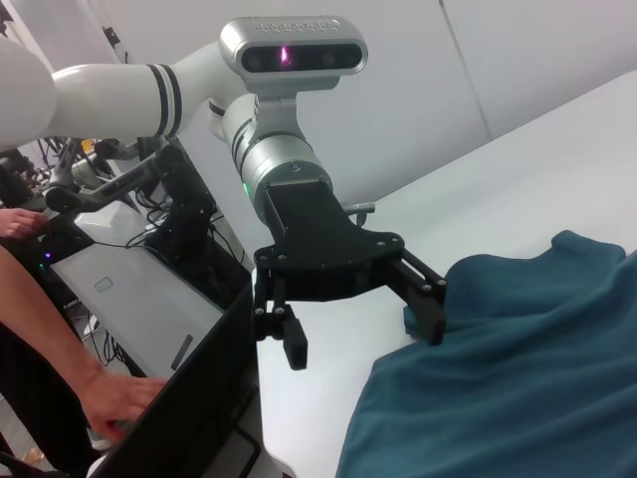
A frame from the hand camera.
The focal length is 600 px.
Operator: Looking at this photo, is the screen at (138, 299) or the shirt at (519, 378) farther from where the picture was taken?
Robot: The screen.
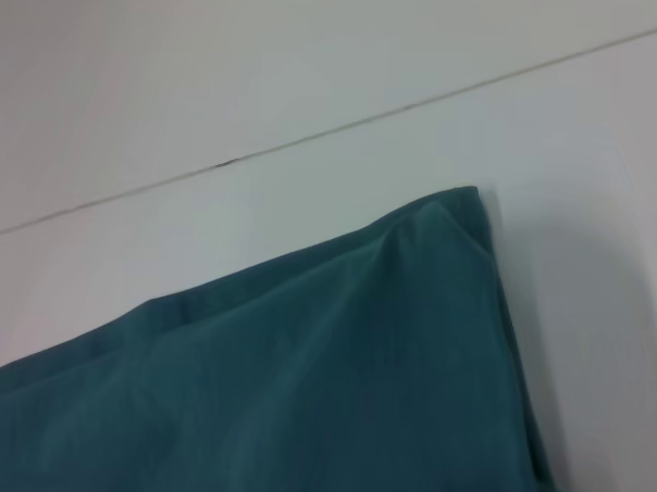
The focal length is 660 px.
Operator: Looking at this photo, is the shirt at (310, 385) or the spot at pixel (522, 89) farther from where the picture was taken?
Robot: The spot at pixel (522, 89).
